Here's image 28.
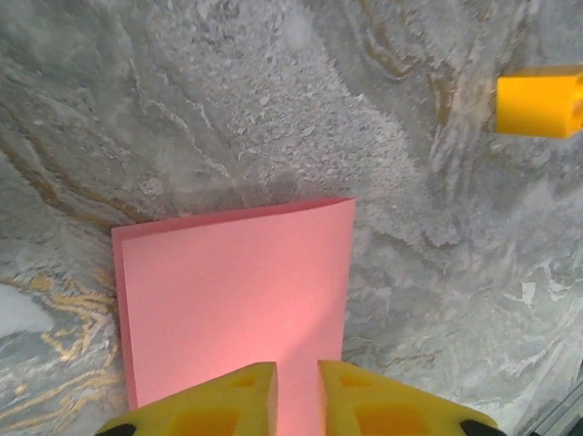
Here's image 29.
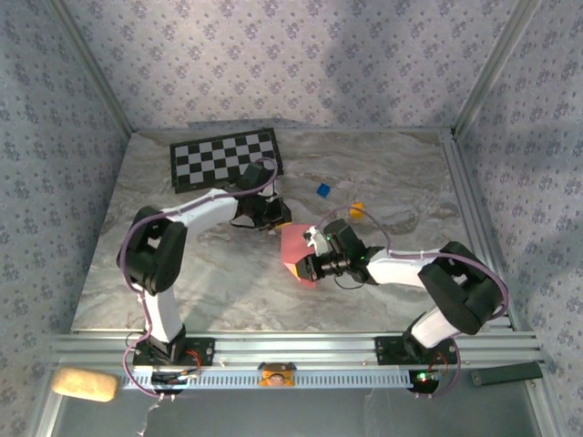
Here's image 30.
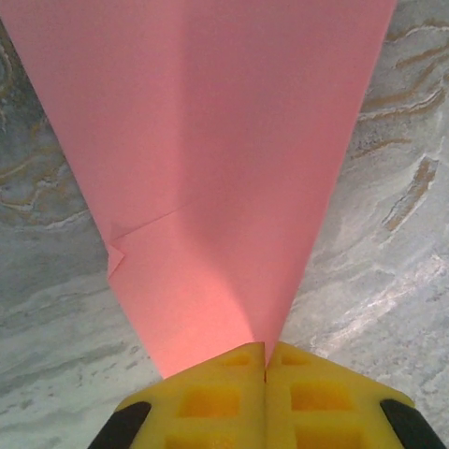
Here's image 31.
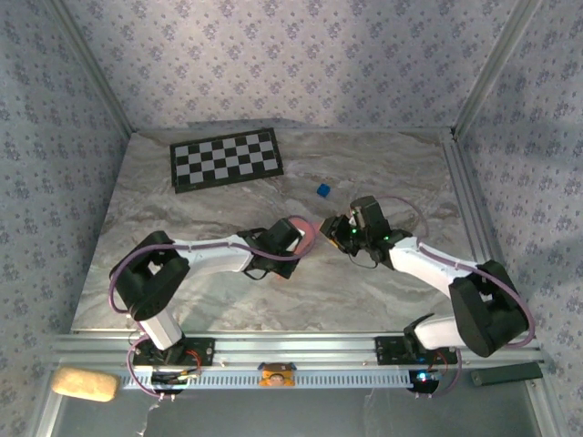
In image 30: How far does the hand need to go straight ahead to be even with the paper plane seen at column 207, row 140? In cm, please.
2.7 cm

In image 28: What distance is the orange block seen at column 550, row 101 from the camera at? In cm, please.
20.5 cm

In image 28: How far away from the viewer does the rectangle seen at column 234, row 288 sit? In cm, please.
14.4 cm

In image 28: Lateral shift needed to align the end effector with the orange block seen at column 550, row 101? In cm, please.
right by 13.2 cm

